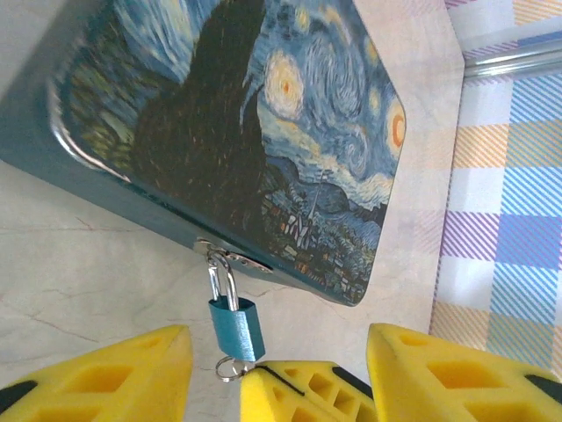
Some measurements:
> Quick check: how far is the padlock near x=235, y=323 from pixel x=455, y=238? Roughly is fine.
25 inches
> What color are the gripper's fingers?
Yellow
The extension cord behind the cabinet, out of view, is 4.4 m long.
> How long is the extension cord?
The extension cord is 4.4 m long.
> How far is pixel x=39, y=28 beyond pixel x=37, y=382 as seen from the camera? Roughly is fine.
3 inches
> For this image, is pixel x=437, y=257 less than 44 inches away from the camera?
yes
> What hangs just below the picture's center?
A teal padlock
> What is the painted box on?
The painted box is on a pale, marble-patterned surface.
